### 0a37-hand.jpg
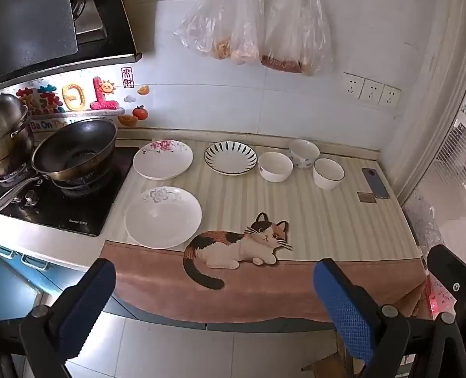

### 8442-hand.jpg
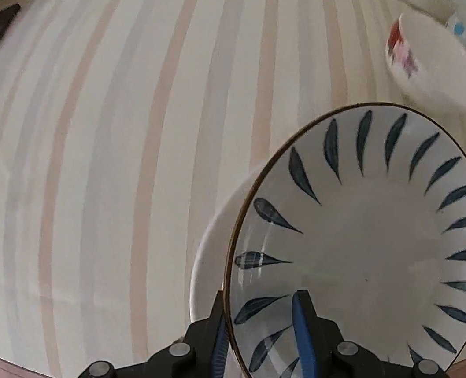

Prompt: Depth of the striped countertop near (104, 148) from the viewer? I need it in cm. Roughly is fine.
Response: 18

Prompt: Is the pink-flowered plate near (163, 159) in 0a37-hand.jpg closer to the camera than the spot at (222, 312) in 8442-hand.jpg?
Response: no

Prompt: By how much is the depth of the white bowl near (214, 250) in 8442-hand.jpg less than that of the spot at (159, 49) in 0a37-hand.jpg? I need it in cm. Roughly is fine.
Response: 49

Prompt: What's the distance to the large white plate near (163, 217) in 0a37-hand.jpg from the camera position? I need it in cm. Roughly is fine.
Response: 65

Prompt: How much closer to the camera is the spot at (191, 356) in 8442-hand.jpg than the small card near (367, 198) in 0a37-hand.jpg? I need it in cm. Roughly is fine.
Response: 70

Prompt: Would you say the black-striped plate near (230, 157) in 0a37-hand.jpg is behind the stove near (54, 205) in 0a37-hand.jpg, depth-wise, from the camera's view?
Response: yes

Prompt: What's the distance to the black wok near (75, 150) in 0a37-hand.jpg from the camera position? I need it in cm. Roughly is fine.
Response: 70

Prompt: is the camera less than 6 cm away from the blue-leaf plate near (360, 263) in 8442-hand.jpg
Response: no

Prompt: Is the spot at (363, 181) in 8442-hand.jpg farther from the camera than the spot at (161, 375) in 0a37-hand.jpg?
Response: no

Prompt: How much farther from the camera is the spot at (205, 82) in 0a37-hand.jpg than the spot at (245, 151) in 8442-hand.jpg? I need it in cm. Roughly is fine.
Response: 55

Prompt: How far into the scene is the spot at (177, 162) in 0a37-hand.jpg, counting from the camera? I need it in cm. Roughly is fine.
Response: 82

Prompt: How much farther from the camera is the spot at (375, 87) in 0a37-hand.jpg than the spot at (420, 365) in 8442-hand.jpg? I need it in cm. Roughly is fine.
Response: 65

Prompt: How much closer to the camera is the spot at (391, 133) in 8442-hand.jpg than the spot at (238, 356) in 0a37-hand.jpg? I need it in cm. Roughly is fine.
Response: 89

